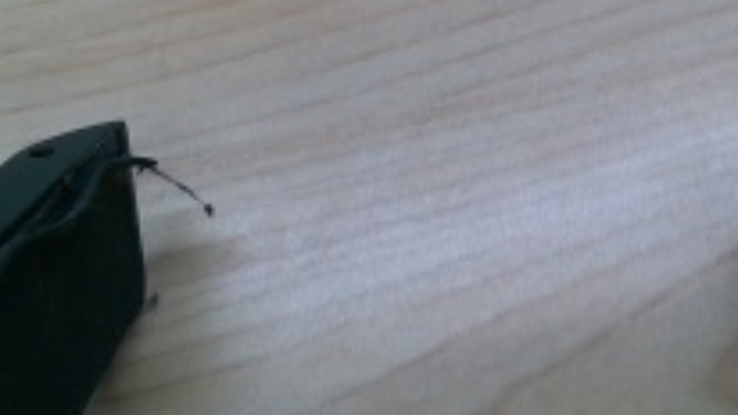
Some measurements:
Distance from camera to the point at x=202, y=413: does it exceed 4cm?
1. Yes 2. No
1. Yes
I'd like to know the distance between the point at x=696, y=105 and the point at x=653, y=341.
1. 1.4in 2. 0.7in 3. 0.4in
1. 1.4in
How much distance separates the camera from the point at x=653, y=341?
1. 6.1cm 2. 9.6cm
2. 9.6cm
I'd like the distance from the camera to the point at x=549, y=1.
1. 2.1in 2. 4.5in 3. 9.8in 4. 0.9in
2. 4.5in
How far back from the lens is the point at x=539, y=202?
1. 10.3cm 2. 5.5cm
1. 10.3cm
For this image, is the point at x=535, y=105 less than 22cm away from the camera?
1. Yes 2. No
1. Yes
